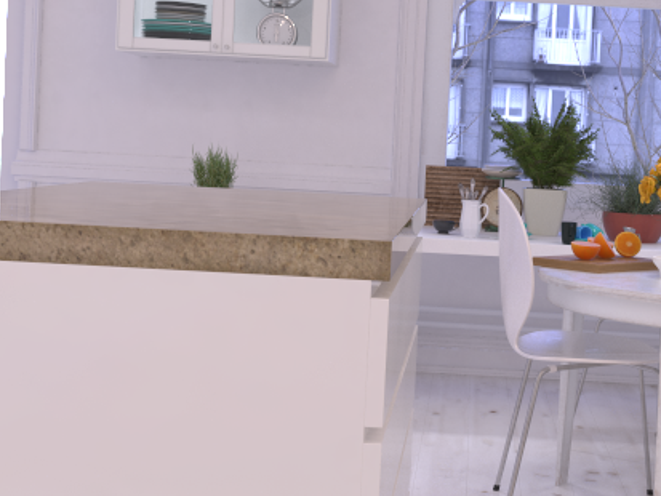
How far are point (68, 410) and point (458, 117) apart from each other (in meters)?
7.63

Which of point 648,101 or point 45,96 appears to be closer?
point 45,96

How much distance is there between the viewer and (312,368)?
161 cm

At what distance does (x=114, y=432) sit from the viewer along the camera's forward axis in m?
1.64

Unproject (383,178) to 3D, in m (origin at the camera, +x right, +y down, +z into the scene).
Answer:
(0.22, -0.29, 5.85)

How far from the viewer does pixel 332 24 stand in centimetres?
551

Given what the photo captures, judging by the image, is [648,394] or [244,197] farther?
[648,394]

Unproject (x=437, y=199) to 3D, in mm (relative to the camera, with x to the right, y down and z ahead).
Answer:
(421, -191, 5540)

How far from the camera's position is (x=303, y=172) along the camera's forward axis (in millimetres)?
5886

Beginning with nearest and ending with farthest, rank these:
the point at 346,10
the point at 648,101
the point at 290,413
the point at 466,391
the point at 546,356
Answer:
the point at 290,413 → the point at 546,356 → the point at 466,391 → the point at 346,10 → the point at 648,101

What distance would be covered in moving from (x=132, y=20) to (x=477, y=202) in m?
1.56

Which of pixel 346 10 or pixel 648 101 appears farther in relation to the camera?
pixel 648 101

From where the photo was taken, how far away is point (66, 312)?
1638 mm

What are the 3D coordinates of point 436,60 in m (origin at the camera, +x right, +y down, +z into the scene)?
(0.44, -0.78, 5.84)

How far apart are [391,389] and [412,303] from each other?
1.74 ft

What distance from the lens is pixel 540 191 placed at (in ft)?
17.1

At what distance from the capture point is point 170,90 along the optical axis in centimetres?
592

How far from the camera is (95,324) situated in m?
1.64

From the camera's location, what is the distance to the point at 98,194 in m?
2.32

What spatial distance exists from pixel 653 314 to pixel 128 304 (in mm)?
1894

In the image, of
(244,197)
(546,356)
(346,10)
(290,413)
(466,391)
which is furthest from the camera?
(346,10)

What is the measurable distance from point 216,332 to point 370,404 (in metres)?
0.19

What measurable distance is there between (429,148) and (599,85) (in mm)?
3472
